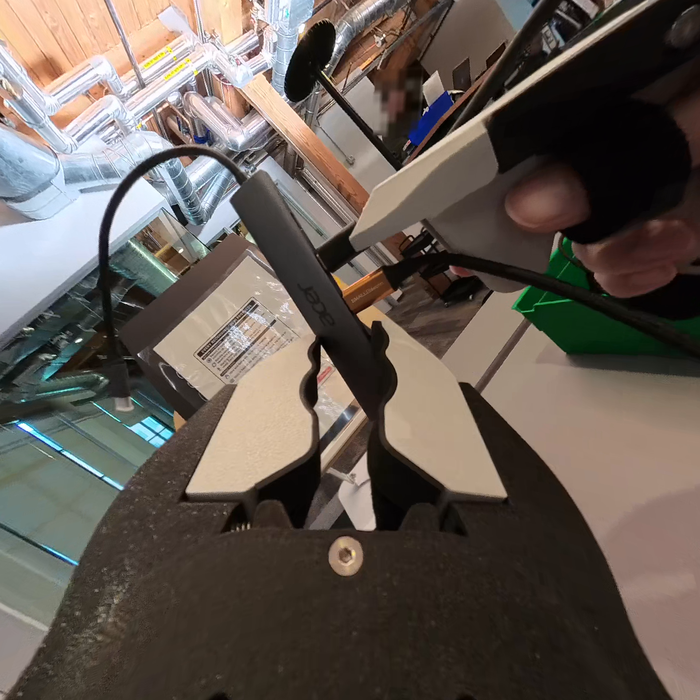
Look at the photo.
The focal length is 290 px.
[request] Give the 3D distance separating the spot at <527, 54> and the spot at <24, 53>. Give it in feet.
[reply] 12.2 ft
[request] Give the 3D distance separating the spot at <66, 385> and the spot at <118, 287>. Give it in feet.
[reply] 6.3 ft
[request] Give the 3D distance separating the spot at <187, 256> and the spot at <692, 241>. Give it in feet.
[reply] 14.5 ft
[request] Say the depth of the spot at <527, 54>. Give it in feet.
[reply] 8.0 ft
[request] Where along the depth axis is the spot at <66, 385>, counting from the camera in feet?
[reply] 14.2 ft
[request] Which is closer to where the photo was taken from, the spot at <24, 53> or the spot at <118, 287>?
[reply] the spot at <24, 53>
[request] How far does the spot at <692, 241> lie from the point of view of this shot in feet?
[reply] 0.3 ft
